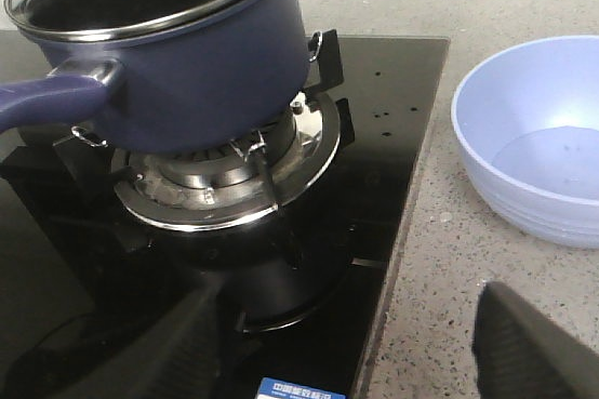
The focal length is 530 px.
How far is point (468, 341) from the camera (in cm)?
28.4
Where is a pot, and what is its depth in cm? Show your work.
Position in the image: (169, 34)
Edges: (35, 42), (305, 42)
Size in the image = 305 - 35 = 270 px
Physical size ≈ 15.1 cm
Depth = focal length * physical size / size in the image = 530 * 15.1 / 270 = 29.6 cm
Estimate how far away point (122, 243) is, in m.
0.362
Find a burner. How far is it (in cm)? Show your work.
Position in the image: (205, 190)
Edges: (124, 205), (339, 138)
Size in the image = sqrt((339 - 124)^2 + (205 - 138)^2) = 225 px
Physical size ≈ 16.2 cm
Depth = focal length * physical size / size in the image = 530 * 16.2 / 225 = 38.2 cm
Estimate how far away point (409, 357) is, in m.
0.282
